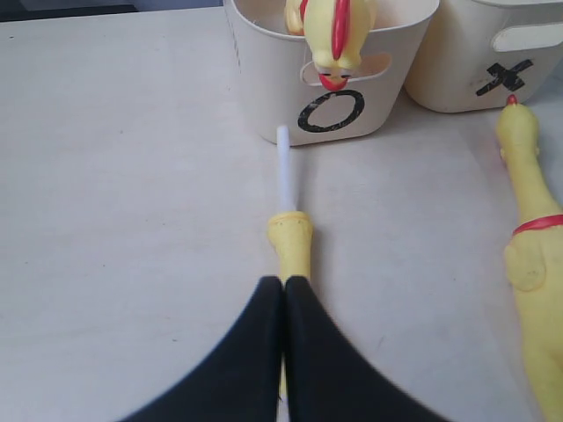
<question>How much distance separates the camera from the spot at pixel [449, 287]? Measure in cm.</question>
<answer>37.4 cm</answer>
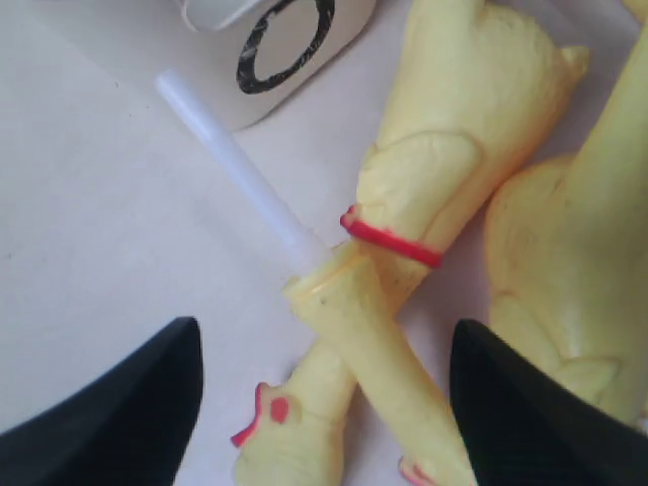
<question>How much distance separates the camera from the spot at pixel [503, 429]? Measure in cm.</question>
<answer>8.9 cm</answer>
